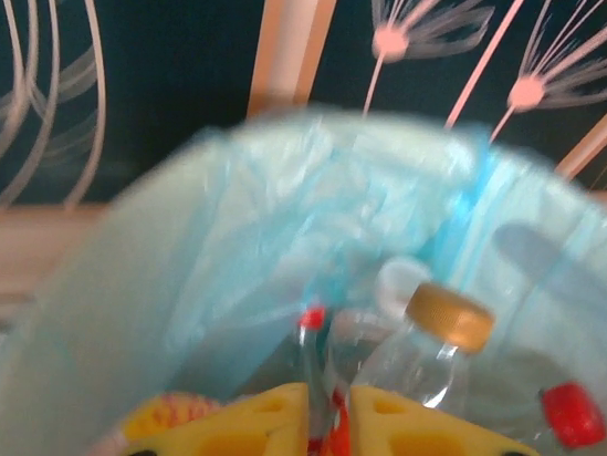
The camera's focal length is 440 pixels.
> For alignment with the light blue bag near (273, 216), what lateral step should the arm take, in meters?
Left: 0.024 meters.
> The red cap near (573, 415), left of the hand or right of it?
Right.
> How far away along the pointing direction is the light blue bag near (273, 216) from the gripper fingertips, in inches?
4.6 inches.
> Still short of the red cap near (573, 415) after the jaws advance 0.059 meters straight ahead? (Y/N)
Y.
